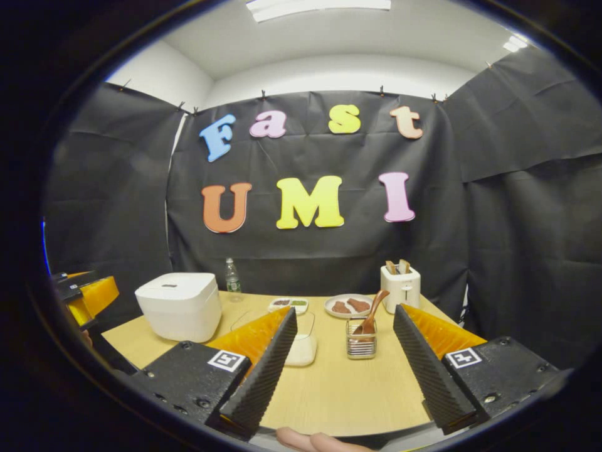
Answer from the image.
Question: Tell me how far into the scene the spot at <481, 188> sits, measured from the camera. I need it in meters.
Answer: 0.723

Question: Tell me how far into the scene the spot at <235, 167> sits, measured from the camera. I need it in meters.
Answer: 1.101

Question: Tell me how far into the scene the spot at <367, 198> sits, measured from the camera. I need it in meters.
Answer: 0.997

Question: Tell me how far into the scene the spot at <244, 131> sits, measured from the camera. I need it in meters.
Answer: 1.111

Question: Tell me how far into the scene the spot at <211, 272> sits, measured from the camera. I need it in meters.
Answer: 1.050

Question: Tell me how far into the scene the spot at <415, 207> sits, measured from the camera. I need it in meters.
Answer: 0.946

